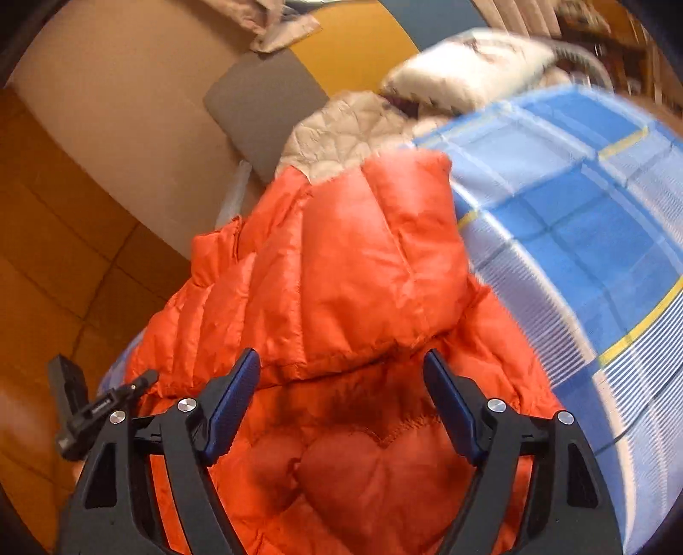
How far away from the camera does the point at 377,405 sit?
0.448 ft

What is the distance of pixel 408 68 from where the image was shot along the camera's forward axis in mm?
500

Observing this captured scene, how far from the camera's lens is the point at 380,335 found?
14.4cm

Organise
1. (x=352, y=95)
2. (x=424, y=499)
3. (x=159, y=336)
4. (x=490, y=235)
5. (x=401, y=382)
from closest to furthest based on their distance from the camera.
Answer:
(x=424, y=499) → (x=401, y=382) → (x=490, y=235) → (x=159, y=336) → (x=352, y=95)

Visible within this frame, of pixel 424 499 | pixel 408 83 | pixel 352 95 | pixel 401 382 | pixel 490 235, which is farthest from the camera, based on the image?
pixel 352 95

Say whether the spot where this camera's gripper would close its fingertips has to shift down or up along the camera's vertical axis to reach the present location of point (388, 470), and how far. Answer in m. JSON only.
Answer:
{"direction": "down", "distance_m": 0.054}

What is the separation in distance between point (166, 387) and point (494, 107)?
1.876 feet

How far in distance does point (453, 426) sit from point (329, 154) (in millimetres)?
729

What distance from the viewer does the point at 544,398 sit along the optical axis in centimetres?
9.5

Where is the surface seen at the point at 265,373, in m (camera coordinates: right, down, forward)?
(-0.054, 0.061, 0.173)

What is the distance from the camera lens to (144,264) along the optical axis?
3.965ft

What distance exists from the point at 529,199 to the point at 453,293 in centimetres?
13.8

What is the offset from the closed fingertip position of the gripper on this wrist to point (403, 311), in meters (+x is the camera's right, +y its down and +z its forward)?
(0.033, -0.023, 0.014)

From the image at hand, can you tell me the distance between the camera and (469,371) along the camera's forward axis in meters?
0.12

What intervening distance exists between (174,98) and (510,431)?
1.49 metres

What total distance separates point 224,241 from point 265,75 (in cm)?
76.4

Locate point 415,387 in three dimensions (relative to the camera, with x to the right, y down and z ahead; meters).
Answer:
(0.040, 0.056, 0.133)

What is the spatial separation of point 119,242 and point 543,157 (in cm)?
171.2

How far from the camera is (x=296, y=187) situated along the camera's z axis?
0.33 metres

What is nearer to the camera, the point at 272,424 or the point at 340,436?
the point at 340,436

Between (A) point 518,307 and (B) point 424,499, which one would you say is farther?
(A) point 518,307

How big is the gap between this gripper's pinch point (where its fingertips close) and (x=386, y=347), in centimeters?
2.7

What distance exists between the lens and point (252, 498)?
11.1 cm

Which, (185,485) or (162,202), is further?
(162,202)

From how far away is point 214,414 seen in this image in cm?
7.0

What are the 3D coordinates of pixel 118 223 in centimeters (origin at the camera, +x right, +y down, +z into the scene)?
(-129.9, -35.9, 109.6)

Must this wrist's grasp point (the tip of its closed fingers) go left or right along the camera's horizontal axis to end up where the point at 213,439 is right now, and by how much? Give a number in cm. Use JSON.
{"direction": "left", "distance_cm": 3.9}
